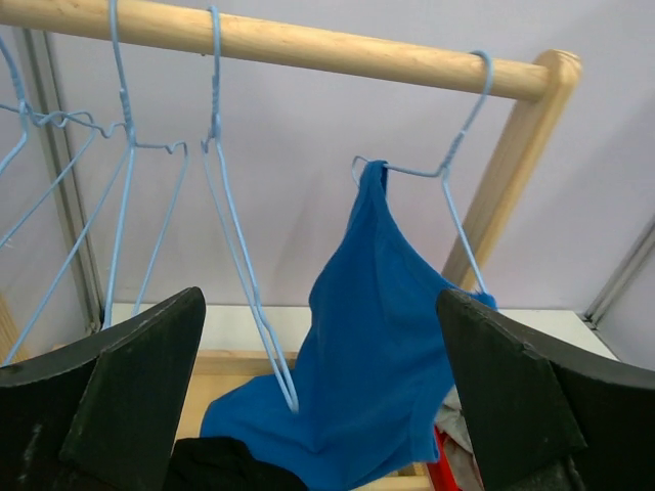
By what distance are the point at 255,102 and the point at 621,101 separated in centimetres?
65.0

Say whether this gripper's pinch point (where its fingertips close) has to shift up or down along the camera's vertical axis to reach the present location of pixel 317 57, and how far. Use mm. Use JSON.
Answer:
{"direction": "up", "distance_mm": 161}

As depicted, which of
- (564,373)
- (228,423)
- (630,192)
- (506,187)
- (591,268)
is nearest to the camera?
(564,373)

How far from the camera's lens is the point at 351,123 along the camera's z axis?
2.167ft

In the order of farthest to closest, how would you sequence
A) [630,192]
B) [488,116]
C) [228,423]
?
[630,192]
[488,116]
[228,423]

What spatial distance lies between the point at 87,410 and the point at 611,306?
121.0cm

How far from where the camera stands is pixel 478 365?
0.113 m

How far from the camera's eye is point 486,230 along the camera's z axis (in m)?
0.403

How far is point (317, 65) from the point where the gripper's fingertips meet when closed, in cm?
21.8

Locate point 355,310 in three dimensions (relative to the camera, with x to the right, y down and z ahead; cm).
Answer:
(3.4, 7.8, 50.9)

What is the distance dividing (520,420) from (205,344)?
0.733 m

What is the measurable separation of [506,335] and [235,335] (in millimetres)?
737

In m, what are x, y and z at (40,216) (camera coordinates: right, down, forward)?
(-0.426, -0.049, 0.582)

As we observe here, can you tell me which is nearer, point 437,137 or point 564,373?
point 564,373

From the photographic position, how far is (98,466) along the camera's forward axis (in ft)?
0.262

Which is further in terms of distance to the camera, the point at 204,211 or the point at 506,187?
the point at 204,211

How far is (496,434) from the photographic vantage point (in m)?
0.101

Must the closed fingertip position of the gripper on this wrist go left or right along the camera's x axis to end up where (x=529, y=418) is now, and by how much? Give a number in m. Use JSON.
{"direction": "right", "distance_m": 0.045}

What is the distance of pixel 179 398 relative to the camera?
124 millimetres

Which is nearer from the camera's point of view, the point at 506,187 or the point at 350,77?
the point at 506,187

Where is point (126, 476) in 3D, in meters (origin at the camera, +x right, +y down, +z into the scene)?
(-0.047, 0.053, 0.091)

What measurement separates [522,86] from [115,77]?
0.541 meters

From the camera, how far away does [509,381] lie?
0.309 feet

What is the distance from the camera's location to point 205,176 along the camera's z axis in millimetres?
678

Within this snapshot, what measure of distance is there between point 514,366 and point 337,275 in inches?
17.33

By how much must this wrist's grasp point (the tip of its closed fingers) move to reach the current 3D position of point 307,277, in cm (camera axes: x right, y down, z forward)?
(-4.3, 4.0, 69.0)

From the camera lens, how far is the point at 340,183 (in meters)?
0.722
